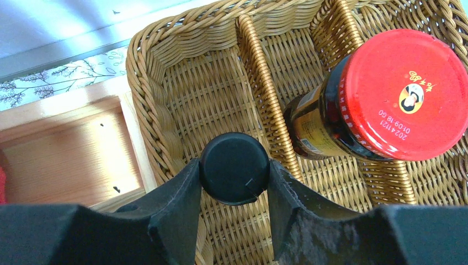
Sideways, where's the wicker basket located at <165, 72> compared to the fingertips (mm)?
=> Left by 70 millimetres
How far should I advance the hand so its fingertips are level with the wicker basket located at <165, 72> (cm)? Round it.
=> 12 centimetres
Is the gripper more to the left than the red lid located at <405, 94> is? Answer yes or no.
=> Yes
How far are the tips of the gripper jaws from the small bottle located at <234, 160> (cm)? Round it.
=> 2 centimetres
